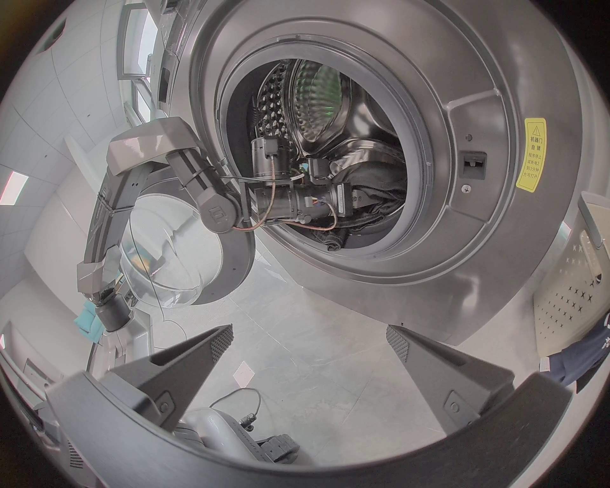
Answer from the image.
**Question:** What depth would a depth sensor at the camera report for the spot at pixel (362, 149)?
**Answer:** around 15.9 inches

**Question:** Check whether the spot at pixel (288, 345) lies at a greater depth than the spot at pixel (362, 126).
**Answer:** yep

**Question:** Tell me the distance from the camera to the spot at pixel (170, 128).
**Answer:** around 5.7 inches

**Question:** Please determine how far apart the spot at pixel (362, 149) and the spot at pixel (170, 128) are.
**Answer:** around 17.1 inches

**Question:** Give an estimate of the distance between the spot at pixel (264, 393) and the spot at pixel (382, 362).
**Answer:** around 15.6 inches

